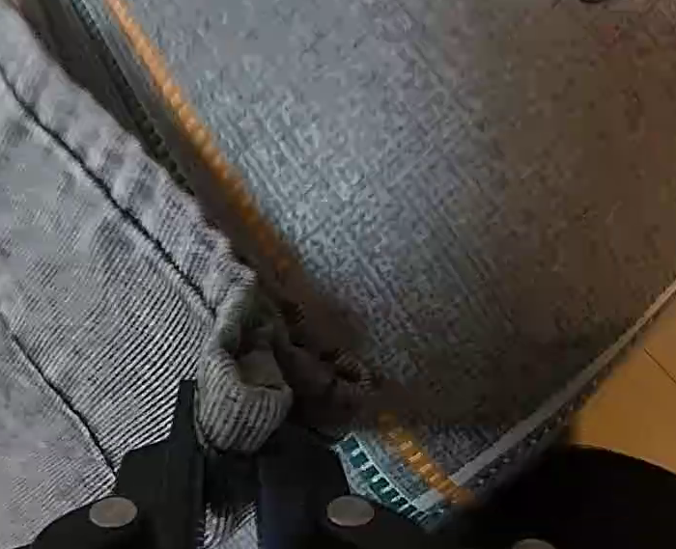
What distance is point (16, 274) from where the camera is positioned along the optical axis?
5.61 inches

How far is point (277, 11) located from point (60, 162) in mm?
65

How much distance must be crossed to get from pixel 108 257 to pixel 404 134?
7.1 cm

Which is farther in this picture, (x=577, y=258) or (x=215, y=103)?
(x=215, y=103)

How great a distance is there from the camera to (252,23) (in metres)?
0.128

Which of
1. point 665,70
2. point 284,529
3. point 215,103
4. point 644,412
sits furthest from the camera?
point 644,412

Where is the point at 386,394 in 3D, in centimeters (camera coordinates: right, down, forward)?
(1.1, 2.5, 12.5)

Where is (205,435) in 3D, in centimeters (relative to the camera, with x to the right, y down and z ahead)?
(-2.2, 2.8, 9.8)

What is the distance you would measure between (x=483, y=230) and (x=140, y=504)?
79 mm

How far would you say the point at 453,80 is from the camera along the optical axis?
11.4 cm

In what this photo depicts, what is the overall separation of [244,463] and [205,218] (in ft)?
0.176

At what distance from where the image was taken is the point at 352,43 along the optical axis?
121 mm

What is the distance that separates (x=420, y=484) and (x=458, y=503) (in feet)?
0.035

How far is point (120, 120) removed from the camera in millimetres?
141

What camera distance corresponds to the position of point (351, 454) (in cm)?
12.9

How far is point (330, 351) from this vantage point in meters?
0.127

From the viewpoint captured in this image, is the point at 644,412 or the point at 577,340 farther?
the point at 644,412

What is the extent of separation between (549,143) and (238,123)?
0.224 ft

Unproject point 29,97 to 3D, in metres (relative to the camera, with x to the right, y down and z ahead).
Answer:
(-0.081, -0.048, 0.139)

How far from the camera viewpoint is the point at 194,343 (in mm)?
118

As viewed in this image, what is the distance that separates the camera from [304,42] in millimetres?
124

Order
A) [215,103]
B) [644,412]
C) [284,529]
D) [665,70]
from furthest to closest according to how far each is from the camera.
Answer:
[644,412]
[215,103]
[665,70]
[284,529]
